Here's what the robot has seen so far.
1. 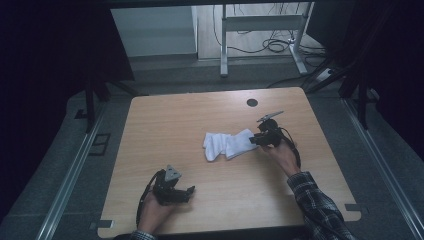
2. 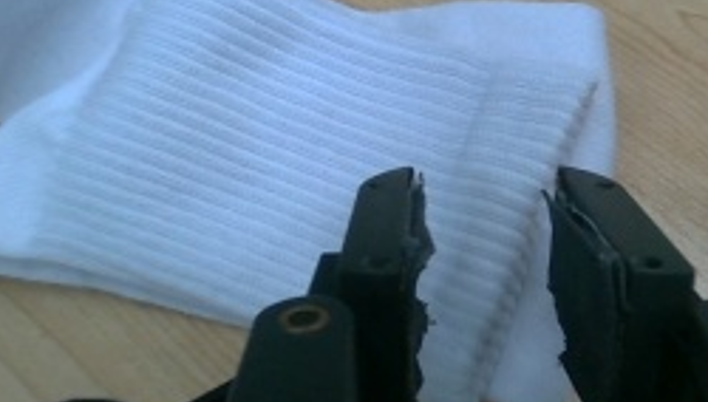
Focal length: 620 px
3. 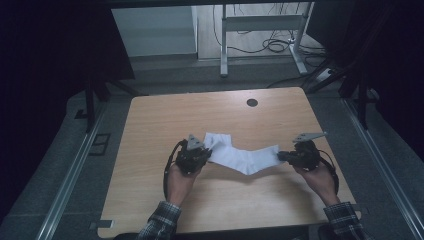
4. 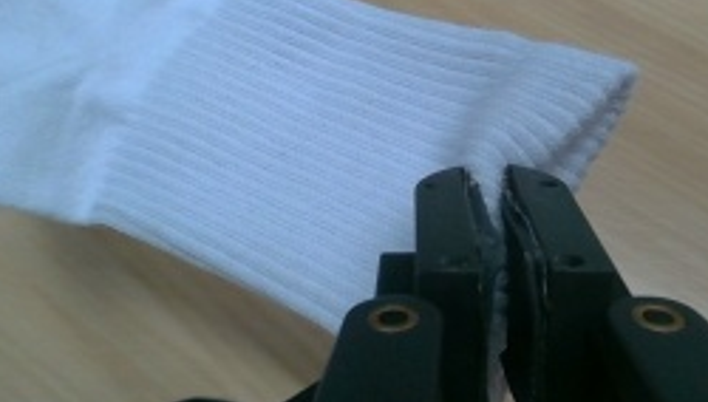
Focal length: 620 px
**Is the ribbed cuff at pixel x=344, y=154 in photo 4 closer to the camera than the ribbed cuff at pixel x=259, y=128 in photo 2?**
Yep

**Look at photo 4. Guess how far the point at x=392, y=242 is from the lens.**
10.0 centimeters

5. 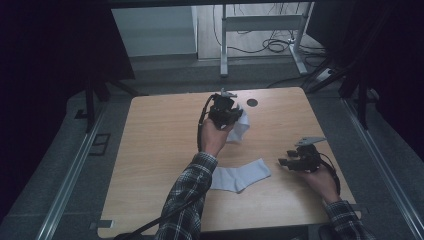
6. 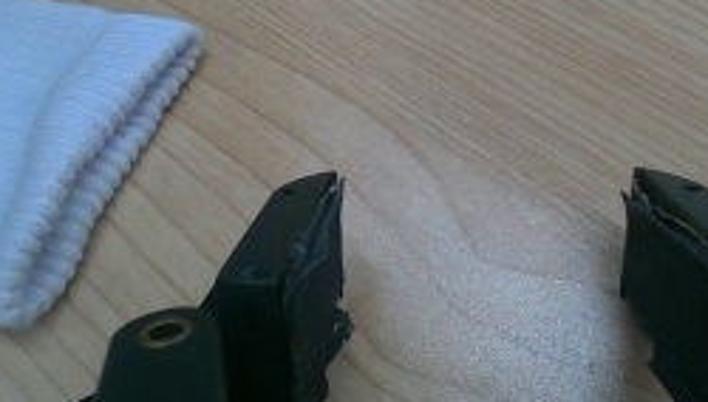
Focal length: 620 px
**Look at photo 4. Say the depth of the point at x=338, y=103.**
12.5 centimeters

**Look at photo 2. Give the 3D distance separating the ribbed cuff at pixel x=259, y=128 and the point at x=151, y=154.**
2.4 centimeters

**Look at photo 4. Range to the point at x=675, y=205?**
15.5 centimeters

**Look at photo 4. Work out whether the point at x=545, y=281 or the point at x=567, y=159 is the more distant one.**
The point at x=567, y=159

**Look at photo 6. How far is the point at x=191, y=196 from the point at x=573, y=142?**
7.8 centimeters

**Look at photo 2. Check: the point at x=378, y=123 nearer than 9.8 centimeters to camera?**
Nope

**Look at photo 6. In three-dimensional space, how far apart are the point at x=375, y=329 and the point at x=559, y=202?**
4.2 centimeters

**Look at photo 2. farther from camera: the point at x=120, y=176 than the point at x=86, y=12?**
Nope

